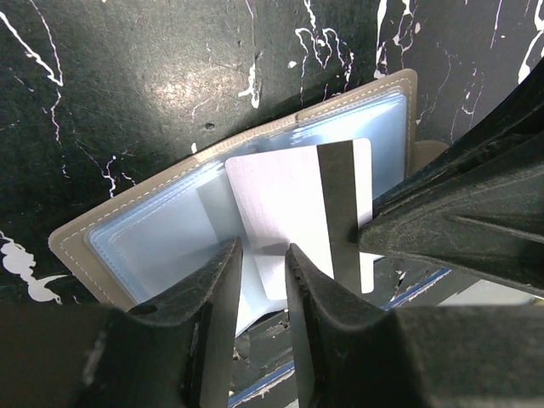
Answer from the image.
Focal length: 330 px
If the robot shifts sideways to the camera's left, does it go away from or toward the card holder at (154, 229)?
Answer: toward
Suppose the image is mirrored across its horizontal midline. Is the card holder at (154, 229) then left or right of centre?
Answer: left
